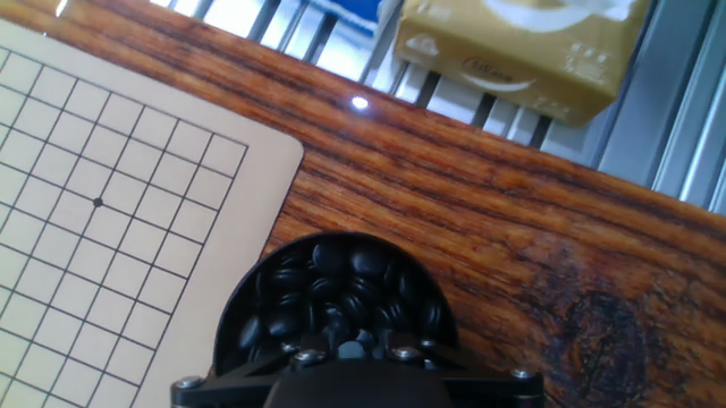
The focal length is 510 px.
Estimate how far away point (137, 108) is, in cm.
33.0
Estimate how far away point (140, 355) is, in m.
0.308
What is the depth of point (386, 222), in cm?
32.6
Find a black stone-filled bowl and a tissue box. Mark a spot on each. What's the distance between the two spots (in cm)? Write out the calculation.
Black stone-filled bowl: pixel (342, 287), depth ≈ 27.9 cm
Tissue box: pixel (540, 51), depth ≈ 28.9 cm
Difference in the image plane ≈ 17.2 cm
Depth difference = 28.9 − 27.9 = 1.0 cm
Total distance = √(difference in the image plane² + depth difference²) = √(17.2² + 1.0²) = 17.2 cm
